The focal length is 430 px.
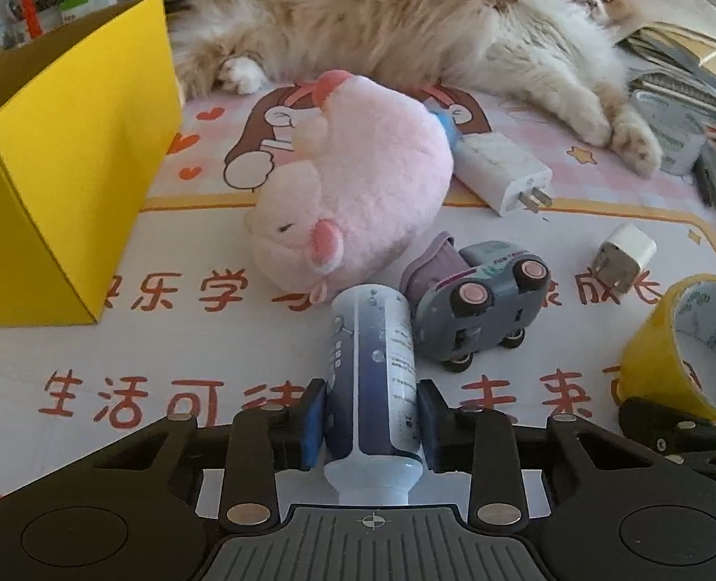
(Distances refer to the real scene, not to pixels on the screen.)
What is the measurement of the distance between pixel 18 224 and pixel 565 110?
378 mm

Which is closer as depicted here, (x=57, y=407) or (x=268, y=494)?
(x=268, y=494)

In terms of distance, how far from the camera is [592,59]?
315 millimetres

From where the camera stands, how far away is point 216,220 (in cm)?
23.7

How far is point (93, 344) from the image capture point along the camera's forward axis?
181 millimetres

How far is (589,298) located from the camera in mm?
200

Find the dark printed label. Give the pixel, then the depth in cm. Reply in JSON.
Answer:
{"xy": [372, 378], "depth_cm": 12.7}

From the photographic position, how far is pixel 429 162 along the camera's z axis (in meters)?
0.176

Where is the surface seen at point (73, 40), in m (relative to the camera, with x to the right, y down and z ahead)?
(-0.225, -0.193, 0.236)

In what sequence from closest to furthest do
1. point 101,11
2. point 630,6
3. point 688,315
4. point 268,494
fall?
point 268,494, point 688,315, point 101,11, point 630,6

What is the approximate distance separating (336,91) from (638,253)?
0.558 ft

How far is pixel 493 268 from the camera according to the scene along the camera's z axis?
158mm

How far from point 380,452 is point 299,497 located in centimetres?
5.1

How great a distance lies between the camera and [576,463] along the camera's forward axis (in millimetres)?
69

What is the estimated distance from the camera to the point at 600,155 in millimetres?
294

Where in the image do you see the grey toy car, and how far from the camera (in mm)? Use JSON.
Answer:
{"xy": [480, 303], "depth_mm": 148}

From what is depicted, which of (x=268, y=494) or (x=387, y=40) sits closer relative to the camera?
(x=268, y=494)

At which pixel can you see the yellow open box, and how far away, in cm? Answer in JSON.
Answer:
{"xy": [30, 166], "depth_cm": 13.0}

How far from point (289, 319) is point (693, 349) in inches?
8.37

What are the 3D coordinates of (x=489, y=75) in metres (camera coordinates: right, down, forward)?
(0.115, -0.190, 0.331)

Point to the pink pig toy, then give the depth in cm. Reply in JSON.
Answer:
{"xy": [357, 189], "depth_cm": 16.4}
